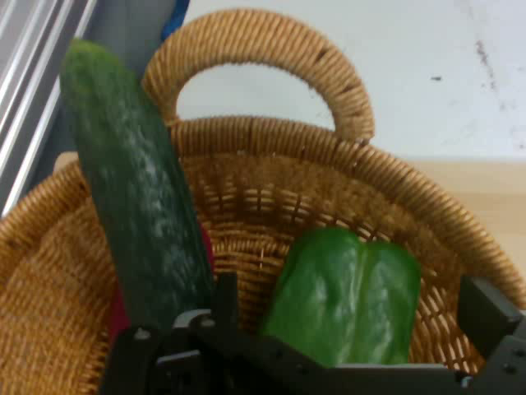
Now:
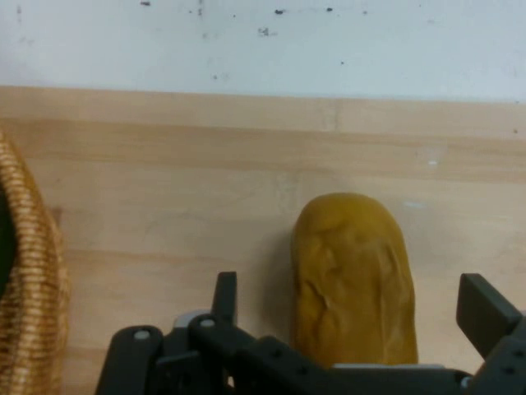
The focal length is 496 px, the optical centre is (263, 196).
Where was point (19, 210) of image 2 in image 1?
[516, 281]
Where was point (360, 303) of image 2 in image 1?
out of view
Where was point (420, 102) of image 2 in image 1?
out of view
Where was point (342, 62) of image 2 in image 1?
out of view
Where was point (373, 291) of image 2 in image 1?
out of view
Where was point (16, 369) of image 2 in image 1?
out of view
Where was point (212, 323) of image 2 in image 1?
on the gripper
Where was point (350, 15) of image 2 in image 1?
out of view
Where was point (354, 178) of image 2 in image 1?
out of view
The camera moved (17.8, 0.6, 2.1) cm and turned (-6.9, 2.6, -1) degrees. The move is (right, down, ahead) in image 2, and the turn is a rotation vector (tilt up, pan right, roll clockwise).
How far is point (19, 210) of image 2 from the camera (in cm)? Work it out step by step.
In image 1: (516, 281)
Lens distortion: small
Corrected for the turn = (516, 281) rotated by (6.9, -2.6, 1) degrees = (484, 223)
Shift in x = 484 - 19 = 465 px
Pixels from centre = 484 - 263 = 221 px
Depth = (focal length × move right - pixels from centre × move ahead) / shift = (496 × 17.8 - 221 × 2.1) / 465 = (8828.8 - 464.1) / 465 = 8364.7 / 465 = 18.0 cm
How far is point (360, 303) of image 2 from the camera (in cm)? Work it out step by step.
In image 1: out of view, so can't triangulate
Depth ≈ 19.1 cm
